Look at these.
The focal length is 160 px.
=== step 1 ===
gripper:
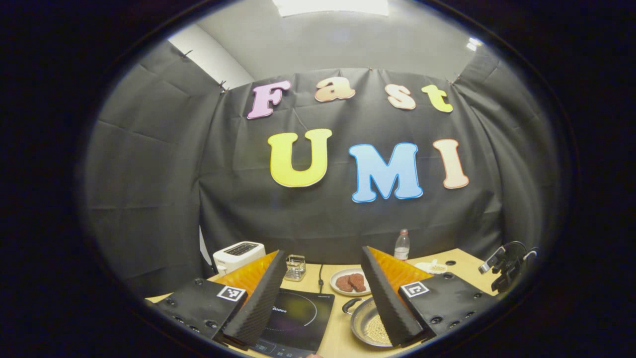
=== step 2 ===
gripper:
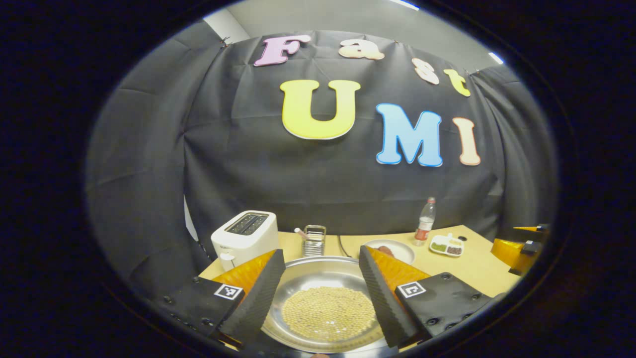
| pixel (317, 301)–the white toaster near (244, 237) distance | 24.3 centimetres |
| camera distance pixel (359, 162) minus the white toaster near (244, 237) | 31.2 centimetres |
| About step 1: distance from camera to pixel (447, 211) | 61.4 centimetres |
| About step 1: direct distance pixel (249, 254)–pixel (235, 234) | 37.4 centimetres |
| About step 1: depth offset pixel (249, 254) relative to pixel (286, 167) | -30.3 centimetres |
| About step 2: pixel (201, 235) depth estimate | 68.8 centimetres |
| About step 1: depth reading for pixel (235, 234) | 80.0 centimetres |
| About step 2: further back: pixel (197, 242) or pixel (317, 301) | pixel (197, 242) |
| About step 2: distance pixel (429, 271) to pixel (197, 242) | 111.9 centimetres |
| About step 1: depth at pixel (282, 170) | 80.9 centimetres |
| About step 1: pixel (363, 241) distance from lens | 70.3 centimetres |
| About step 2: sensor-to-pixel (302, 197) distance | 66.7 centimetres |
